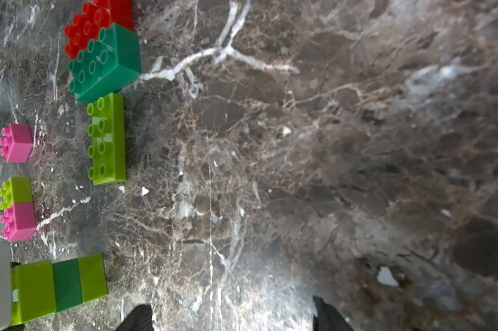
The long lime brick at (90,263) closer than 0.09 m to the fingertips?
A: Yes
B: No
B
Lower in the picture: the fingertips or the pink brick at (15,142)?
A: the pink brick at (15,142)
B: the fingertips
B
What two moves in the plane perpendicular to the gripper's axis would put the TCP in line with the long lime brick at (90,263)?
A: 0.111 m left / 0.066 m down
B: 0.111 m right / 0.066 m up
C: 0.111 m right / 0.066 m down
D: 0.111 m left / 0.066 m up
A
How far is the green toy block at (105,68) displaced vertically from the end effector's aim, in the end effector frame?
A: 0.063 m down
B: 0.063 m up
B
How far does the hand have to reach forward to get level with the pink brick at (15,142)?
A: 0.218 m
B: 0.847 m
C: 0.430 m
A
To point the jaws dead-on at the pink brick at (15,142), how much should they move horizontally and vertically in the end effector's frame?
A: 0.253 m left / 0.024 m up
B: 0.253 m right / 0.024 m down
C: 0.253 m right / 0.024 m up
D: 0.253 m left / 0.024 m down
D
